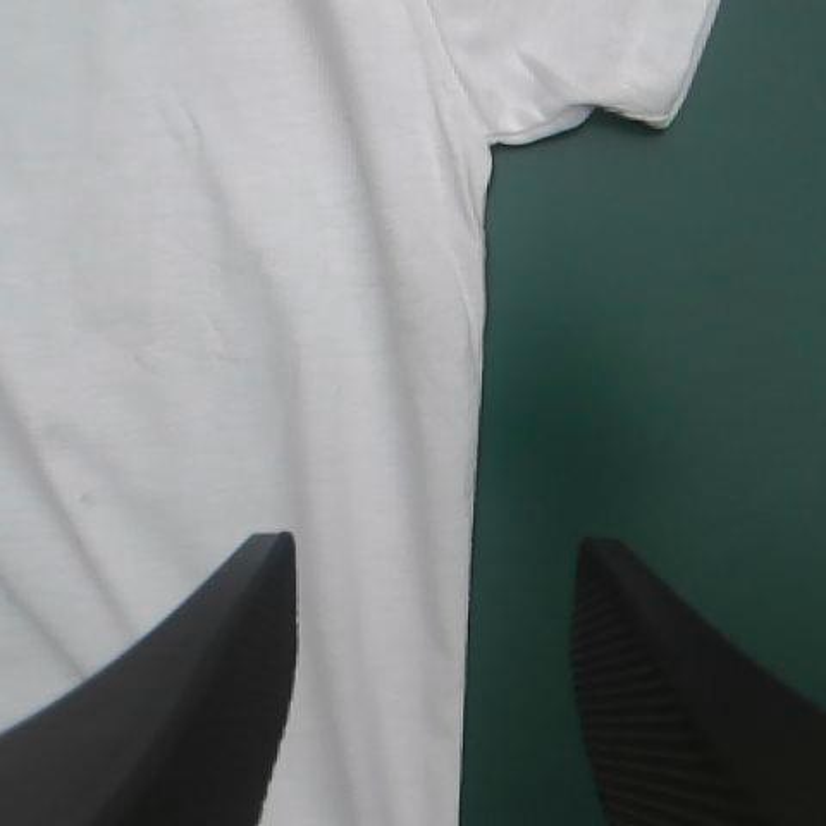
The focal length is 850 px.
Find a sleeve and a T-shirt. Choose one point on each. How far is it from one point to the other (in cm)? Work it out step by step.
Sleeve: at (536, 61), depth ≈ 26.9 cm
T-shirt: at (179, 231), depth ≈ 28.3 cm
Difference across the image ≈ 12.7 cm
Depth difference = 28.3 - 26.9 = 1.4 cm
Total distance = sqrt(difference across the image^2 + depth difference^2) = sqrt(12.7^2 + 1.4^2) = 12.8 cm
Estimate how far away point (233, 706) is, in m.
0.090
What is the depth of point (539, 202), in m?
0.277
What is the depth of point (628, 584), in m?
0.103
